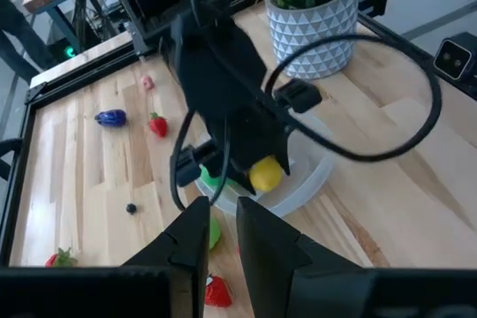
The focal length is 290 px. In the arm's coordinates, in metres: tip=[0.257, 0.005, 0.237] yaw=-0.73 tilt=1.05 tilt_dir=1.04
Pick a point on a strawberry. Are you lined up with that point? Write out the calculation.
Strawberry: pixel (157, 123)
Going straight down, the gripper lands: below the picture
Error right in the picture ≈ -0.170 m
Error up in the picture ≈ 0.313 m
Picture right, in the arm's axes = (cos(yaw), sin(yaw)) = (cos(-0.73), sin(-0.73)) = (0.745, -0.667)
Picture up, in the arm's axes = (-sin(yaw), cos(yaw)) = (0.667, 0.745)
Move = error right × picture right + error up × picture up = -0.170 × (0.745, -0.667) + 0.313 × (0.667, 0.745) = (0.082, 0.347) m
New position = tip + move = (0.257, 0.005) + (0.082, 0.347) = (0.339, 0.352) m
Distance to move = √(0.082² + 0.347²) = 0.357 m
Lined up (within 0.02 m)? 0.357 ≥ 0.02, so no
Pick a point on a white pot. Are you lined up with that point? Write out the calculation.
White pot: pixel (300, 26)
Going straight down, the gripper lands: below the picture
Error right in the picture ≈ 0.090 m
Error up in the picture ≈ 0.350 m
Picture right, in the arm's axes = (cos(yaw), sin(yaw)) = (cos(-0.73), sin(-0.73)) = (0.745, -0.667)
Picture up, in the arm's axes = (-sin(yaw), cos(yaw)) = (0.667, 0.745)
Move = error right × picture right + error up × picture up = 0.090 × (0.745, -0.667) + 0.350 × (0.667, 0.745) = (0.300, 0.201) m
New position = tip + move = (0.257, 0.005) + (0.300, 0.201) = (0.557, 0.206) m
Distance to move = √(0.300² + 0.201²) = 0.361 m
Lined up (within 0.02 m)? 0.361 ≥ 0.02, so no
